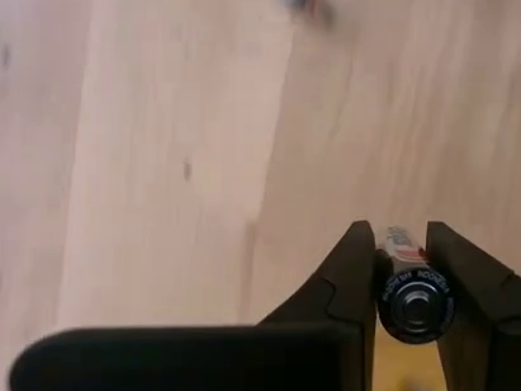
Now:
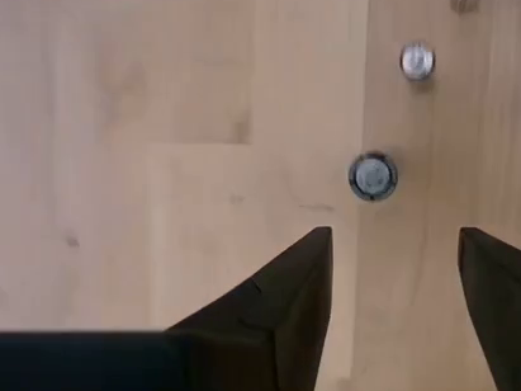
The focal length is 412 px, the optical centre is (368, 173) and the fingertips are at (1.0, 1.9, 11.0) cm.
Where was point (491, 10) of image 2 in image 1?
out of view
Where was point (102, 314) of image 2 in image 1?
[26, 133]
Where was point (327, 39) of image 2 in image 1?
out of view
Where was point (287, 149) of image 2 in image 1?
out of view
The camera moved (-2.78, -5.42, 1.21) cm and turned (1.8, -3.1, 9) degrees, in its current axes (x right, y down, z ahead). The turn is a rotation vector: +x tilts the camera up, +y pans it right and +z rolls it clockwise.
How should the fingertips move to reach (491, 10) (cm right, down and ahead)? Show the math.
Match in image 1: out of view, so can't triangulate
Estimated depth ~ 15.4 cm
Right of the camera = (x - centre x) * depth / focal length = (491 - 368) * 15.4 / 412 = 4.6 cm
Down from the camera = (y - centre y) * depth / focal length = (10 - 173) * 15.4 / 412 = -6.1 cm
From the fingertips = (right, down, depth) - fingertips = (4.6, -6.1, 15.4) - (1.0, 1.9, 11.0) = (3.6, -8.0, 4.4) cm
If I closed now, would that point be between the fingertips? no
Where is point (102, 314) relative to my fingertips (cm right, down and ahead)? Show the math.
Match in image 1: (26, 133)
Lens distortion: small
Corrected for the turn = (26, 133) rotated by (-1.8, 3.1, -9) degrees = (61, 197)
Disparity in y = 197 - 314 = -117 px
Pixels from centre = 197 - 173 = 24 px
Depth = (focal length * move down - pixels from centre * move ahead) / disparity = (412 * (-5.42) - 24 * 1.21) / (-117) = (-2233.04 - 29.04) / (-117) = -2262.08 / (-117) = 19.3 cm
Right of the camera ~ -12.6 cm
Down from the camera ~ 6.7 cm
From the fingertips = (right, down, depth) - fingertips = (-12.6, 6.7, 19.3) - (1.0, 1.9, 11.0) = (-13.6, 4.8, 8.3) cm
If I closed now, would that point be between the fingertips? no
